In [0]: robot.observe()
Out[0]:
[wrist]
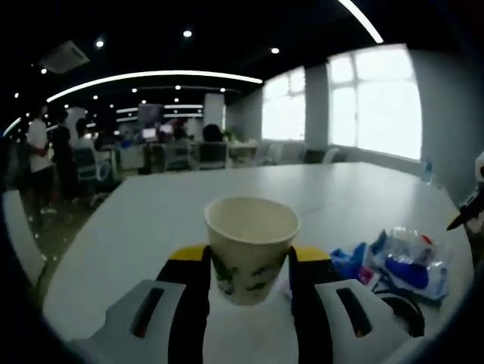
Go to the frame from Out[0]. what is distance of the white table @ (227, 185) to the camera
0.63m.
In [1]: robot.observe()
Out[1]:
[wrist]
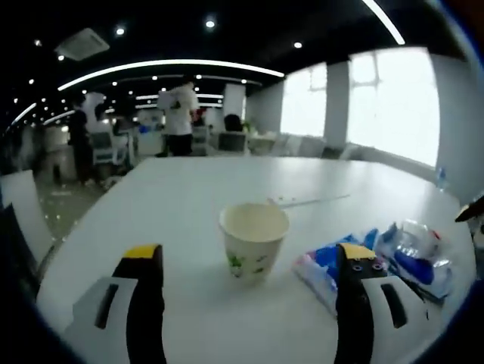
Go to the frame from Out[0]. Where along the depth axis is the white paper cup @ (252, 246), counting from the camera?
0.08m.
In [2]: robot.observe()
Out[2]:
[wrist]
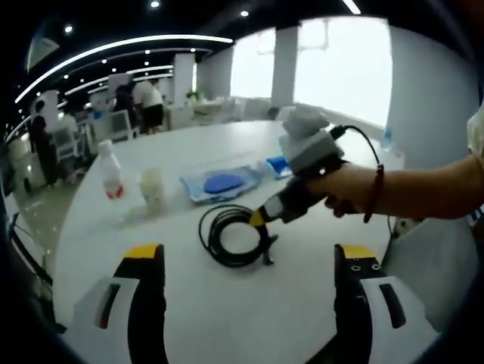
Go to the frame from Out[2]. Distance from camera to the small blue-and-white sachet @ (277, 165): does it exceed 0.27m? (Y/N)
Y.
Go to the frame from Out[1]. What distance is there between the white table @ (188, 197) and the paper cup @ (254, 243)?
0.28m.
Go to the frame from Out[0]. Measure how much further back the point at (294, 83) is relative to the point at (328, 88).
0.83m.
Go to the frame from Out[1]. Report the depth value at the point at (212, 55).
3.03m.
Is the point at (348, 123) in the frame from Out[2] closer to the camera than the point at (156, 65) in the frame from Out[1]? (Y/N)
Y.
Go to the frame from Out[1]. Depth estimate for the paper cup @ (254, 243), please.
0.13m.
